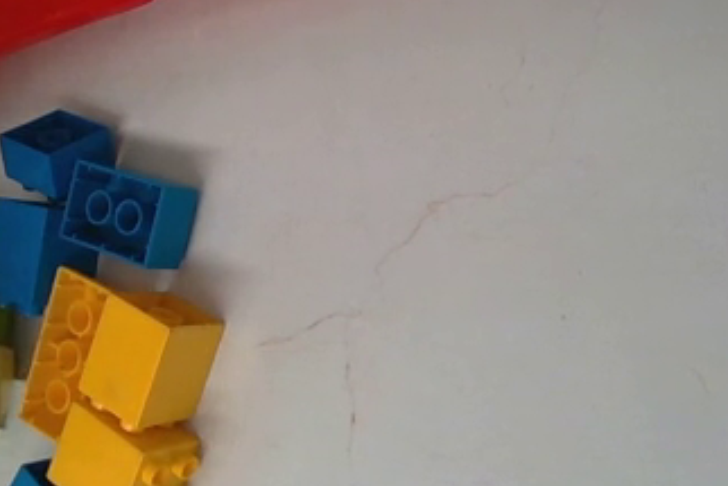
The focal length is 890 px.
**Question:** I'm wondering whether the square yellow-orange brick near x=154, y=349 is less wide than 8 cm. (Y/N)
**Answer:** Y

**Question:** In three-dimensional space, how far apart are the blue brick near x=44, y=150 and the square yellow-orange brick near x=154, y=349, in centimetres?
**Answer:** Estimated: 9.5 cm.

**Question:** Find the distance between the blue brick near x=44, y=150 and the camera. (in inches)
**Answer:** Approximately 13.6 in.

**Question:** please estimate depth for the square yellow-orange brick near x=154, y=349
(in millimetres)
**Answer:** Close to 305 mm.

